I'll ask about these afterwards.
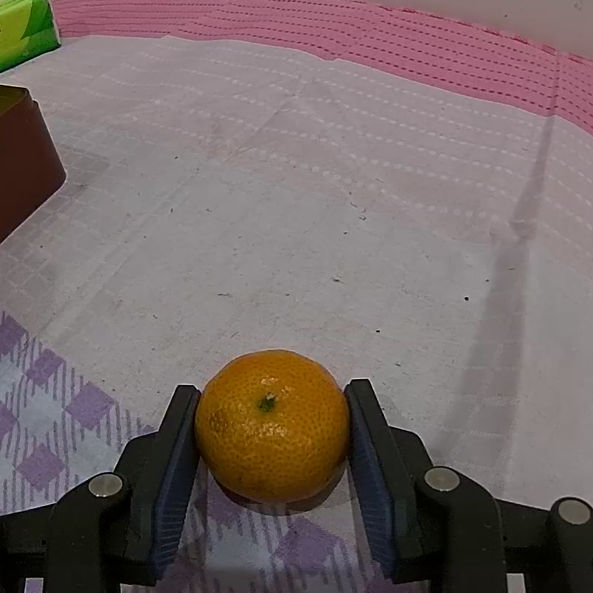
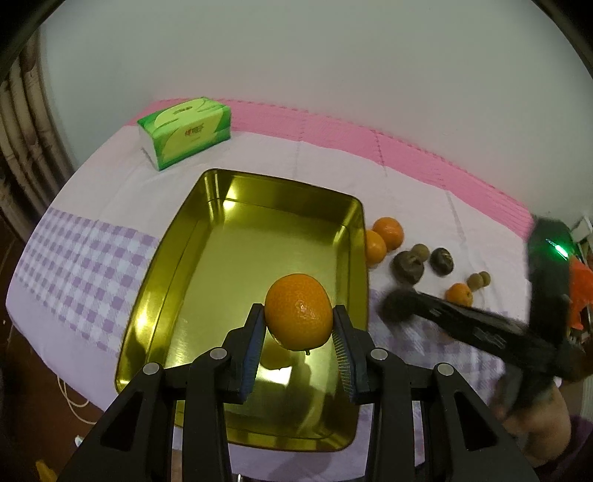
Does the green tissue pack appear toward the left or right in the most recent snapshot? left
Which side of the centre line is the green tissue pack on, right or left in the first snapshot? left
